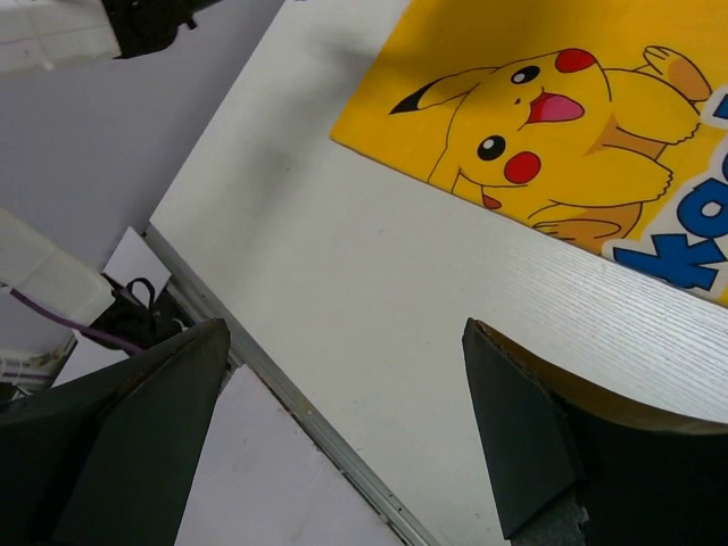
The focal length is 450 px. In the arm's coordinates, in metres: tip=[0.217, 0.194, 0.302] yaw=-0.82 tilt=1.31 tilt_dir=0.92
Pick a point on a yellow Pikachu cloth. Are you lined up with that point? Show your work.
Yellow Pikachu cloth: pixel (572, 116)
Spot straight below the gripper: (533, 407)
Error right in the picture ≈ 0.074 m
Error up in the picture ≈ 0.268 m
Picture right, in the arm's axes = (cos(yaw), sin(yaw)) = (cos(-0.82), sin(-0.82)) = (0.682, -0.731)
Picture up, in the arm's axes = (-sin(yaw), cos(yaw)) = (0.731, 0.682)
Move = error right × picture right + error up × picture up = 0.074 × (0.682, -0.731) + 0.268 × (0.731, 0.682) = (0.246, 0.129) m
Target = tip + move = (0.217, 0.194) + (0.246, 0.129) = (0.463, 0.323) m
Distance to move = √(0.246² + 0.129²) = 0.278 m
Lined up (within 0.02 m)? 0.278 ≥ 0.02, so no
